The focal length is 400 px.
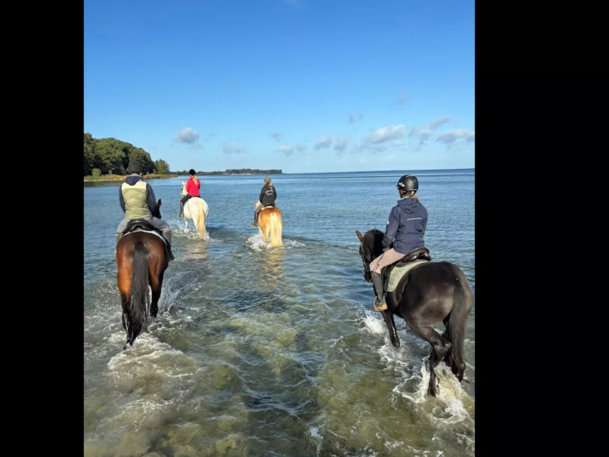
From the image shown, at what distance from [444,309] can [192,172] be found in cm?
1583

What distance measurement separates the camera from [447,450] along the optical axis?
183 inches

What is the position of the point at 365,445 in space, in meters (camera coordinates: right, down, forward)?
(0.74, 2.61, 4.78)

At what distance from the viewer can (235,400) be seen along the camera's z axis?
18.8ft

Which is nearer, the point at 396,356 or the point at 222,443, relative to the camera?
the point at 222,443

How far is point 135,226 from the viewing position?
313 inches

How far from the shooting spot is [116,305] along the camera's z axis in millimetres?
9721

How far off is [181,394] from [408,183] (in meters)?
4.73

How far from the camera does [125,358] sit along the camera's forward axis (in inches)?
271

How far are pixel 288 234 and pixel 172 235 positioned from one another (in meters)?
5.91

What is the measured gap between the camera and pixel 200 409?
549cm

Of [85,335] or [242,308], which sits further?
[242,308]

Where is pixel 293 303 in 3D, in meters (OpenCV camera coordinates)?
(-0.28, 1.85, 9.77)

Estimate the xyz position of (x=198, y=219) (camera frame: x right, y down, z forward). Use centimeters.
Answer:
(-512, -44, 1911)

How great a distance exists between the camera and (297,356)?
7.05 metres

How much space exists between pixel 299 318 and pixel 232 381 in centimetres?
281

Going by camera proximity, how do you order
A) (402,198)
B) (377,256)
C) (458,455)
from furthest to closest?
(377,256)
(402,198)
(458,455)

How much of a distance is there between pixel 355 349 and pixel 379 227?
50.1 feet

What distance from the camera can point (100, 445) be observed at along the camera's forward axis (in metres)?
4.70

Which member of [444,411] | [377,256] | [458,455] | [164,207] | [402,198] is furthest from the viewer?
[164,207]

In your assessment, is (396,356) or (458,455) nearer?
(458,455)

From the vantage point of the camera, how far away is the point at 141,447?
4.72 m

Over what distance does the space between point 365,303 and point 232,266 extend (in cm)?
569
